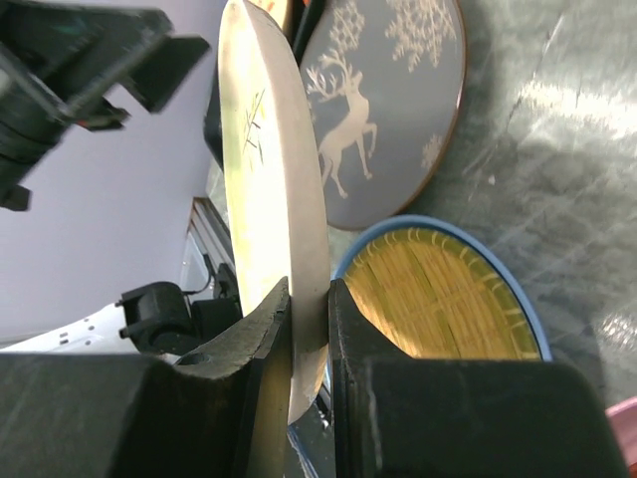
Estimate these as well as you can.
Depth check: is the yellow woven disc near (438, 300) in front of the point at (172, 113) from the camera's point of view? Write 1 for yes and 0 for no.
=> 1
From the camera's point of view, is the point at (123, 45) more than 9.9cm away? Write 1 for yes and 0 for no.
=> 1
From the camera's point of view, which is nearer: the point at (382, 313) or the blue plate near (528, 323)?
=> The blue plate near (528, 323).
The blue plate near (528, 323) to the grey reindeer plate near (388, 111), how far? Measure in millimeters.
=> 192mm.
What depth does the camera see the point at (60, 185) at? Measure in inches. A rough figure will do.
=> 24in.
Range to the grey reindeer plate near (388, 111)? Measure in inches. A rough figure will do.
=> 12in.
